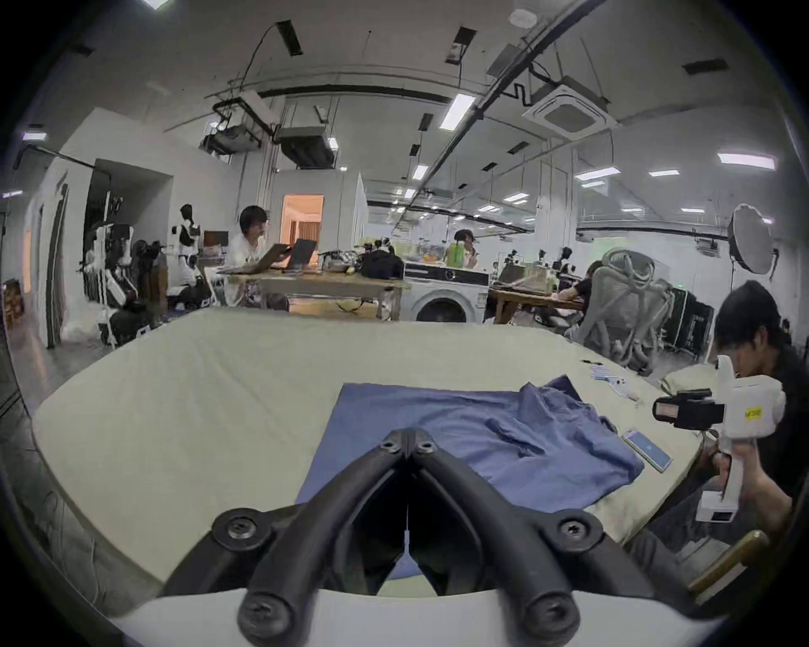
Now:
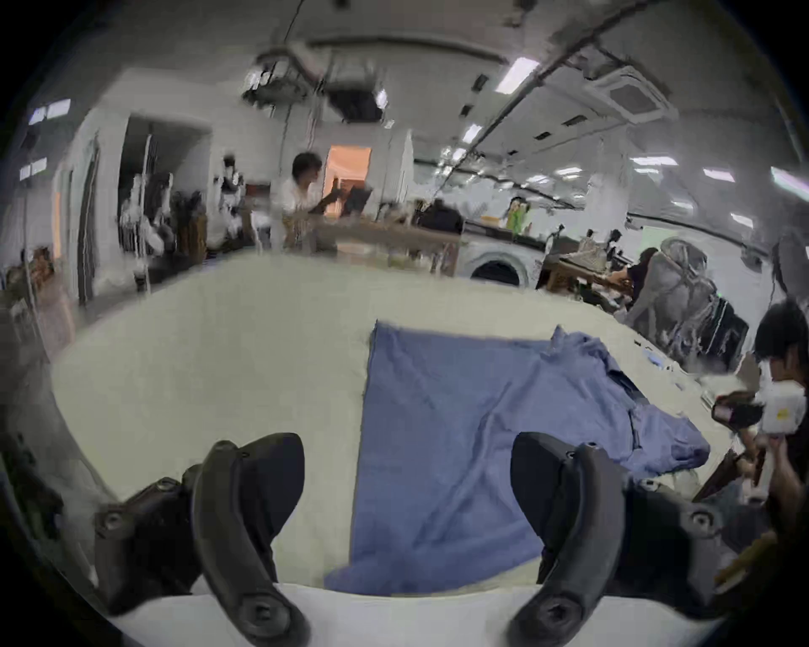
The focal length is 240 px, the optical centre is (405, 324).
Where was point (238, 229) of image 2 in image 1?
[197, 278]
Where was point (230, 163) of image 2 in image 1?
[188, 214]
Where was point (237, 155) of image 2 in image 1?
[195, 205]
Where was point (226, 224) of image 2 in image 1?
[185, 273]
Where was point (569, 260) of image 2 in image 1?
[514, 288]
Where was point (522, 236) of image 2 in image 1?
[465, 271]
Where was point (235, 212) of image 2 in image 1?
[193, 263]
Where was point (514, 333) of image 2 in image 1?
[441, 377]
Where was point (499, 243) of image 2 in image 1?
[442, 281]
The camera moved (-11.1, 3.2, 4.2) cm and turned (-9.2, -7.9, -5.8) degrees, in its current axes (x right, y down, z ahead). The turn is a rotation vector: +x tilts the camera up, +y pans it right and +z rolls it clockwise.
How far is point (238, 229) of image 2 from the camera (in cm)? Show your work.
Same point in image 1: (197, 278)
Lens distortion: too large to triangulate
Estimated depth: about 275.3 cm
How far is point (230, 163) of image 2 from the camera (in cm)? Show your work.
Same point in image 1: (188, 214)
Lens distortion: too large to triangulate
Estimated depth: about 224.8 cm
